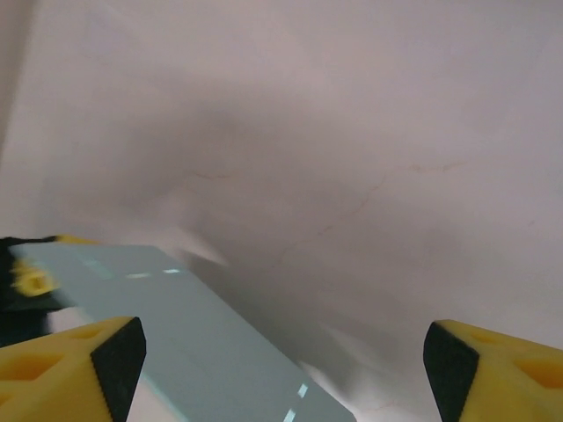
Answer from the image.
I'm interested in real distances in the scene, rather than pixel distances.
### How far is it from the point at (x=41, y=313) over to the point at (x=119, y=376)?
Around 277 mm, point to point.

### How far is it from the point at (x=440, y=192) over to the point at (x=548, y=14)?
Around 164 mm, point to point.

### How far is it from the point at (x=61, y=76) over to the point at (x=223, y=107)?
Around 320 mm, point to point.

